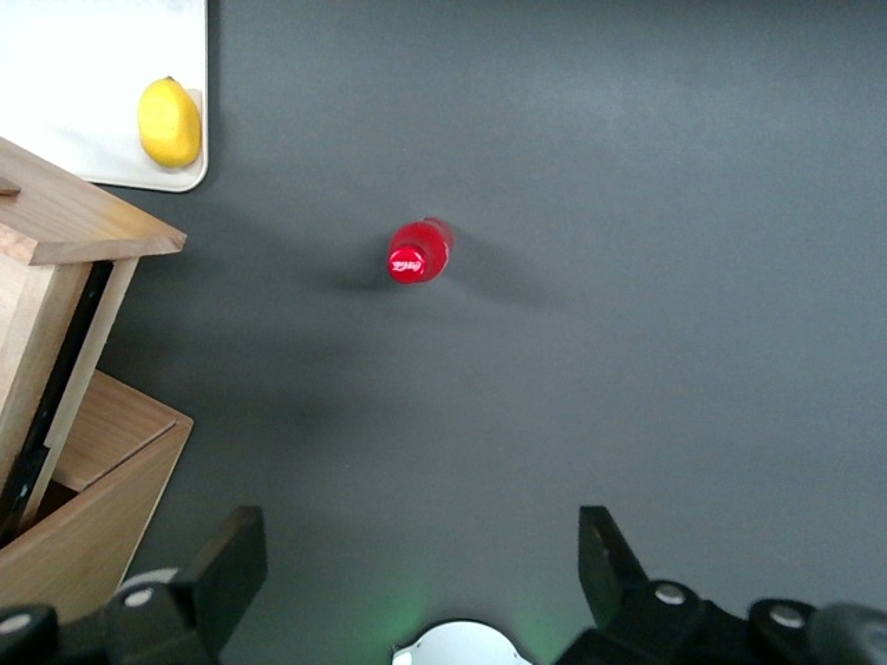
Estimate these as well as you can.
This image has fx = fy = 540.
If the robot picked up the lemon, it would carry it to the red bottle by moving it to the right in the frame.
The vertical direction in the picture that takes the red bottle to the lemon is up.
